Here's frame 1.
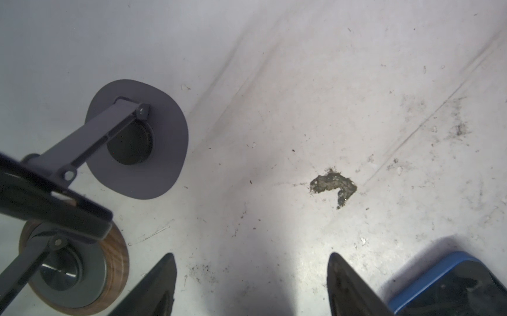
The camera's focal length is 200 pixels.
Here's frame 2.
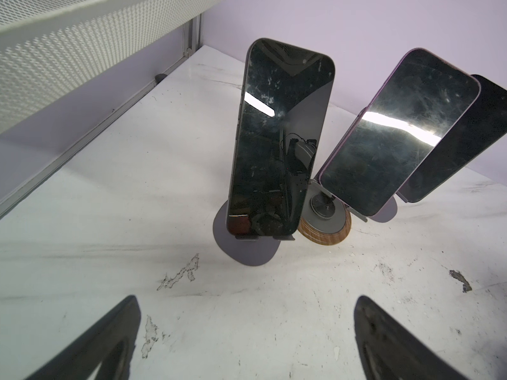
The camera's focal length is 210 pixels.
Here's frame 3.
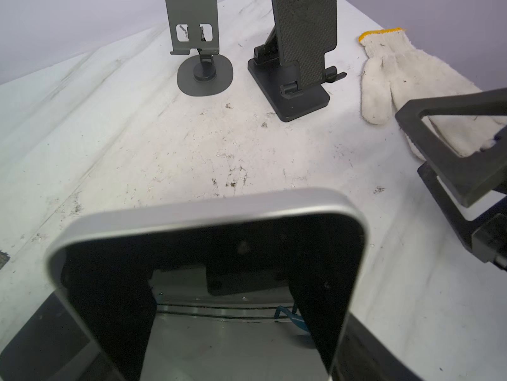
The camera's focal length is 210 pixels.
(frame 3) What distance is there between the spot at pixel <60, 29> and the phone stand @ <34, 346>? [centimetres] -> 41.3
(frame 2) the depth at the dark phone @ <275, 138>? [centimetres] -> 17.1
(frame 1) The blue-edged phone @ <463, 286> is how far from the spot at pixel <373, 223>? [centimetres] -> 6.5
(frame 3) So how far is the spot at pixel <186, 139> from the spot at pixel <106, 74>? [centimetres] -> 18.0
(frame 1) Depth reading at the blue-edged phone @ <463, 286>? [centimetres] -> 13.4
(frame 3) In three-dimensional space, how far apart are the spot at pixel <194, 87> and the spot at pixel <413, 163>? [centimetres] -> 28.7
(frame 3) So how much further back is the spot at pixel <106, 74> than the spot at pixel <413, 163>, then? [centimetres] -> 5.5
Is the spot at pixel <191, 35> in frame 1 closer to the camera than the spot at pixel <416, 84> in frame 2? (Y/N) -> Y.
